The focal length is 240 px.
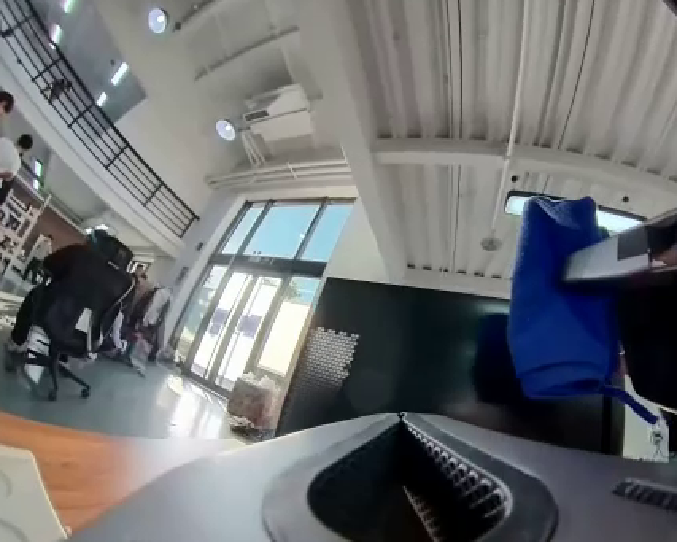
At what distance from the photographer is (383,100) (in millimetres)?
1612

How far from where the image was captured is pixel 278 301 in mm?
4617

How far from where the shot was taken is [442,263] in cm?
305.4

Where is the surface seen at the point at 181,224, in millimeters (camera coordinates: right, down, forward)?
(-4373, -1318, 6478)

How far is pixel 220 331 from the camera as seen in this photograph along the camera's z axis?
188.95 inches

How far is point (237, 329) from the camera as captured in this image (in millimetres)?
4649

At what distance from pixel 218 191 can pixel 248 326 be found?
4.756 meters

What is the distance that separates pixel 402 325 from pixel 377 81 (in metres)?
1.895

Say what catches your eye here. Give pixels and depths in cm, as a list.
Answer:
- cloth (563, 299): 10.8 cm
- fridge (404, 364): 23.3 cm

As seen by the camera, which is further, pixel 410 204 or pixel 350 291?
pixel 410 204

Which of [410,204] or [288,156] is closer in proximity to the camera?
[410,204]

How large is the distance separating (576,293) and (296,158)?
626.5cm

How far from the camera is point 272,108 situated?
176.40 inches

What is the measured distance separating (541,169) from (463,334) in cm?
185.3

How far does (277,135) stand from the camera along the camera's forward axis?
532.6 centimetres

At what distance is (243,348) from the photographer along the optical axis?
4357 millimetres

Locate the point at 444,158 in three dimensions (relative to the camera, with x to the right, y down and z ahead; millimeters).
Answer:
(731, -851, 1579)

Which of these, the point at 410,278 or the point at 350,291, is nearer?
the point at 350,291
